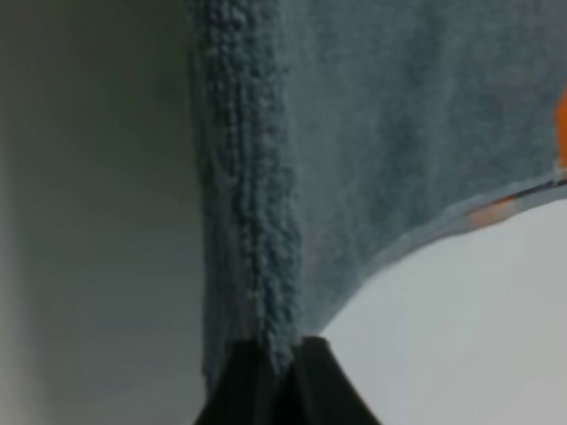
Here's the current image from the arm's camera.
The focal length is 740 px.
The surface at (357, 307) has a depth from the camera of 326 mm.
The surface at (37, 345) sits 264 mm from the camera.
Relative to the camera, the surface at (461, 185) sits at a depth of 332 mm.
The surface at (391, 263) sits 324 mm from the camera.
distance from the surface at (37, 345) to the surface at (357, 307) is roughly 135 mm
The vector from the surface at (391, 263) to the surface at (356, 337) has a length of 36 mm.
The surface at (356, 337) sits 327 mm from the camera.
